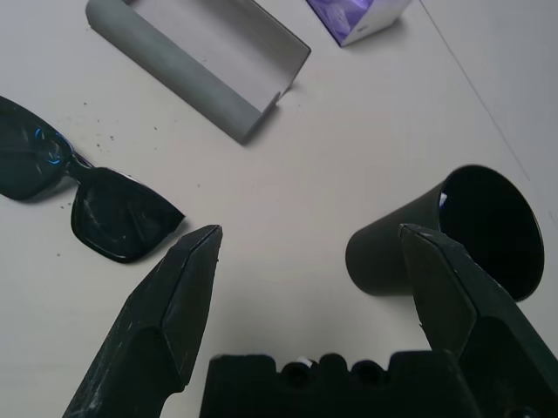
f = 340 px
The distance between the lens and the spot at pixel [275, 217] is 27.3 cm.
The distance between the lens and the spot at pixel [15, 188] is 20.7 cm.
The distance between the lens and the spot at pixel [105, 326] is 20.7 cm.
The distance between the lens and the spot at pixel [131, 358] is 7.0 cm.
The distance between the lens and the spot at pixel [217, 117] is 27.2 cm.
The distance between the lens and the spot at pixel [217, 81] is 25.8 cm.
